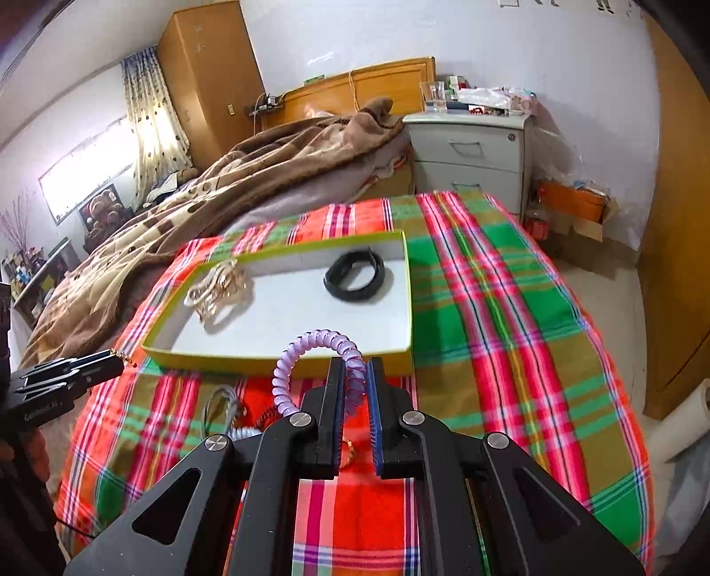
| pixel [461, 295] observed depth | 23.2 cm |
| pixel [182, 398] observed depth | 21.0 cm |
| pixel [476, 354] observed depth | 18.6 cm |
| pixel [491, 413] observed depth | 15.1 cm |
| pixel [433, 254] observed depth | 28.6 cm |
